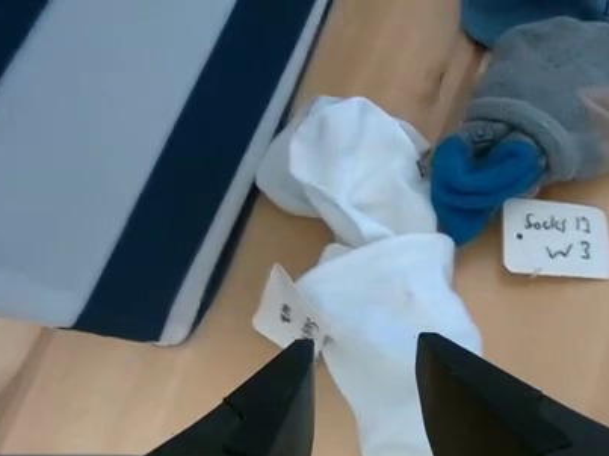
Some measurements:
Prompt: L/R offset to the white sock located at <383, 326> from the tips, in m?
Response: Just about 0.014 m right.

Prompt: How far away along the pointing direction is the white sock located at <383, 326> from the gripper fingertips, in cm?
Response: 8.3 cm along the approach axis.

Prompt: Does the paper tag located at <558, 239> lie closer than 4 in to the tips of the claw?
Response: No.

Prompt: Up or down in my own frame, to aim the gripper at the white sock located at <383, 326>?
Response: It's down.

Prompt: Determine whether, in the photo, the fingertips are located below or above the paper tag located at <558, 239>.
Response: The fingertips appear below the paper tag located at <558, 239> in the photo.

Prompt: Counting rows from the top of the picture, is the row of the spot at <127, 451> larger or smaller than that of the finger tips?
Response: The row number is larger for the spot at <127, 451>.

